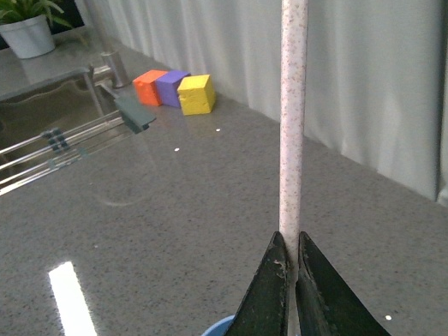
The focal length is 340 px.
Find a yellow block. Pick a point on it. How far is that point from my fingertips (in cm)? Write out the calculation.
Where the fingertips would meet: pixel (279, 241), depth ≈ 10.0 cm
Yellow block: pixel (196, 93), depth ≈ 70.4 cm
Forward = object depth - fingertip depth = 70.4 - 10.0 = 60.4 cm
Right of the fingertips ≈ -12.4 cm
Down from the fingertips ≈ -17.2 cm
Total distance = sqrt(forward^2 + right^2 + down^2) = sqrt(60.4^2 + (-12.4)^2 + (-17.2)^2) = 64.0 cm
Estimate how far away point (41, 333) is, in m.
0.369
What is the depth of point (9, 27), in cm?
120.3
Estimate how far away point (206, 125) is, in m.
0.698
